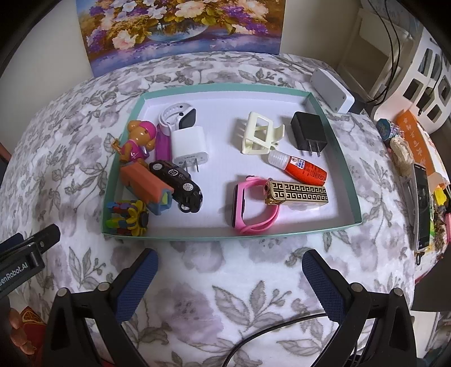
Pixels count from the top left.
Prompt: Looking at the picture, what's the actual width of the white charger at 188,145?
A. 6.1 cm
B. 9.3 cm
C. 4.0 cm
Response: C

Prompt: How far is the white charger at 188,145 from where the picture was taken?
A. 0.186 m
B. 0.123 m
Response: A

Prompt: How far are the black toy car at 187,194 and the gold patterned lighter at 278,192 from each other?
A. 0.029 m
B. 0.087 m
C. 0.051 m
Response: B

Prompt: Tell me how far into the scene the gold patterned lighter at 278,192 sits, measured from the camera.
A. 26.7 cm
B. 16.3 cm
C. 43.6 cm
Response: B

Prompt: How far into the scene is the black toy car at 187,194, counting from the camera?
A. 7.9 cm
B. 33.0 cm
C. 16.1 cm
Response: C

